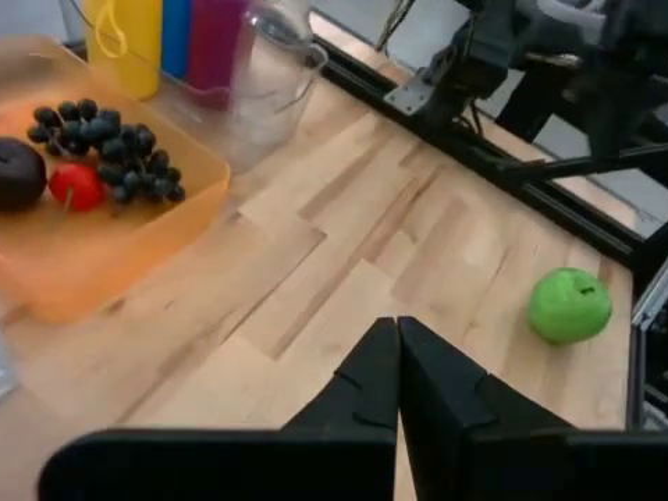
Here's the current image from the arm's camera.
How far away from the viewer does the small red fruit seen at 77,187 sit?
15.4 inches
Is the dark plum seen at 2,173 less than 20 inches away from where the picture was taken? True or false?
True
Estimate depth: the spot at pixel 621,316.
21.8 inches
